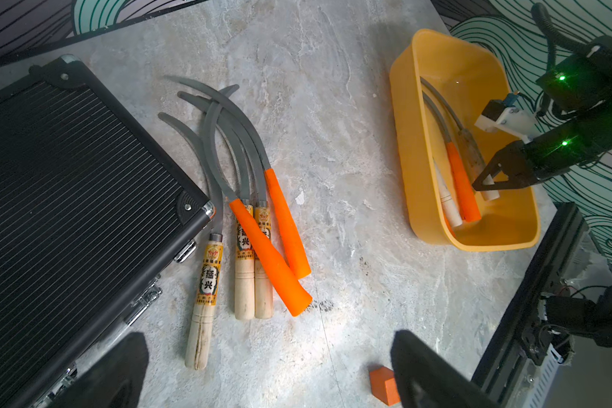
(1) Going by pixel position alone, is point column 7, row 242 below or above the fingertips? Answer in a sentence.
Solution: In the picture, point column 7, row 242 is above the fingertips.
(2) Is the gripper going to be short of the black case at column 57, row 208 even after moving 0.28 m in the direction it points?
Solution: no
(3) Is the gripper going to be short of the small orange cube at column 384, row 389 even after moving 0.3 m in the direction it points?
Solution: no
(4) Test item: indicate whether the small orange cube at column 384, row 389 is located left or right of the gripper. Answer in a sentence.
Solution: Compared with the jaws, the small orange cube at column 384, row 389 is off to the right.
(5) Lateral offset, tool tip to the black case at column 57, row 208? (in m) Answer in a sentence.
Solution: The lateral offset of the black case at column 57, row 208 from the gripper fingertips is 0.183 m left.
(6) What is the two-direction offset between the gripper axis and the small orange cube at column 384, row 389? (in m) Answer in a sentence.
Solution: The sideways and vertical offset from the gripper's axis to the small orange cube at column 384, row 389 is 0.152 m right and 0.274 m down.
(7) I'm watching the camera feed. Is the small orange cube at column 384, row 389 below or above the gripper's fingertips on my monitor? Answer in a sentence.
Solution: The small orange cube at column 384, row 389 appears below the gripper's fingertips in the picture.
